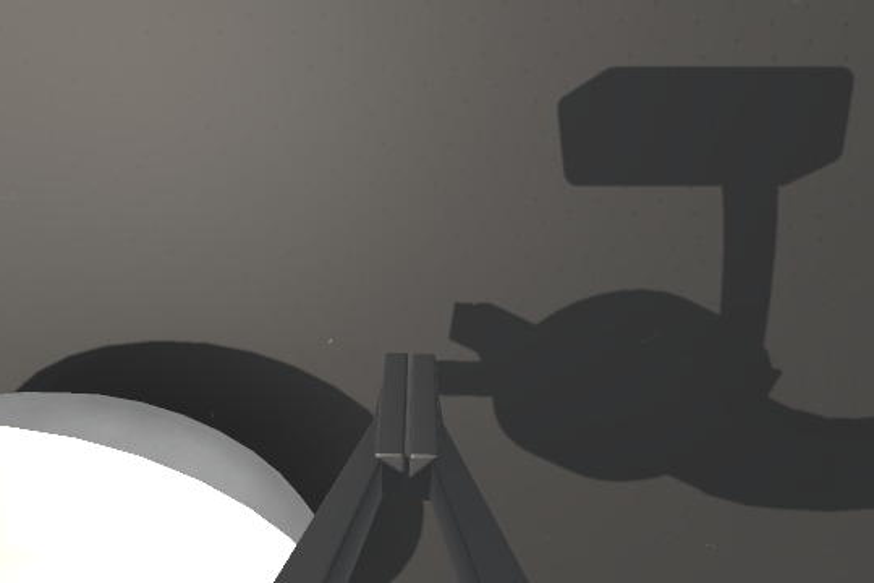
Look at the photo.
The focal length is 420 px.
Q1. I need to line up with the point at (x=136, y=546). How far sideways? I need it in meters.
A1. Left 0.137 meters.

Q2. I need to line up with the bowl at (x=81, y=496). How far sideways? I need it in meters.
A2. Left 0.152 meters.

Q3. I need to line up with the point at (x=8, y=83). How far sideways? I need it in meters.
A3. Left 0.118 meters.

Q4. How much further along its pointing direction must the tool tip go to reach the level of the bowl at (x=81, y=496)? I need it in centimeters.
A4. 2.1 centimeters.

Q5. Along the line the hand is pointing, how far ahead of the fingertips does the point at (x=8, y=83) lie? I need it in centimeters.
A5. 4.7 centimeters.

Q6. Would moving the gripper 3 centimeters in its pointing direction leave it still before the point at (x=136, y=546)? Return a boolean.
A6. False

